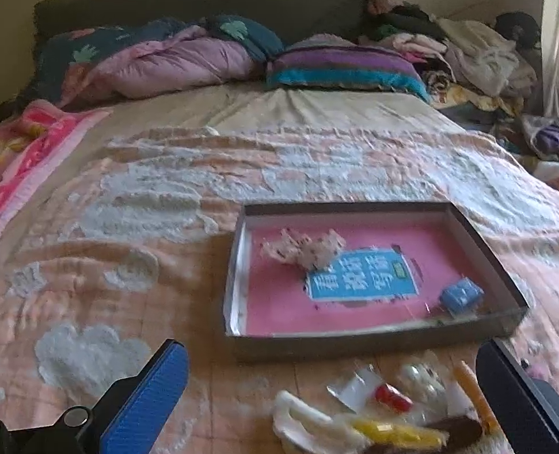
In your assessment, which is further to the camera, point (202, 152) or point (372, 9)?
point (372, 9)

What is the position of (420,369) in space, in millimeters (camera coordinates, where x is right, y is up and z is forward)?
(118, -122, 267)

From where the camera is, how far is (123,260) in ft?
1.383

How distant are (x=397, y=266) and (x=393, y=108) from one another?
0.807 metres

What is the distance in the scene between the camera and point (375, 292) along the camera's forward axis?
0.376m

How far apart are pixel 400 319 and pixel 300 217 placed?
202 millimetres

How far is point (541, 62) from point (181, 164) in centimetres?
193.8

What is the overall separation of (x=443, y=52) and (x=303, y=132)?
126.9 cm

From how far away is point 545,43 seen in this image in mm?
1318

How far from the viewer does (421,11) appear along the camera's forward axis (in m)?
1.717

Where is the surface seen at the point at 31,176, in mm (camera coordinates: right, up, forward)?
(-571, 120, 662)

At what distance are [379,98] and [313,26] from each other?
39.04 inches

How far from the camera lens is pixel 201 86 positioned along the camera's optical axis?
130.5 cm

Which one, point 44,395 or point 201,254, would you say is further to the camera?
point 201,254

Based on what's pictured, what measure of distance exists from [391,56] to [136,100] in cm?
100.9

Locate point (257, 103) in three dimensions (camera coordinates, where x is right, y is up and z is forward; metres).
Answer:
(-0.075, 0.383, 1.058)

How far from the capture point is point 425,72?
150.8cm

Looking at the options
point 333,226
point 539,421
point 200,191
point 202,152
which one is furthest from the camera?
point 202,152

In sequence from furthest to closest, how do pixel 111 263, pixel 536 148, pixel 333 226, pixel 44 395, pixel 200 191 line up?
1. pixel 536 148
2. pixel 200 191
3. pixel 333 226
4. pixel 111 263
5. pixel 44 395

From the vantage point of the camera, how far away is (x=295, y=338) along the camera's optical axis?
11.24 inches

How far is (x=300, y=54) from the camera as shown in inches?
48.36

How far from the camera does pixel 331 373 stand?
0.294 meters
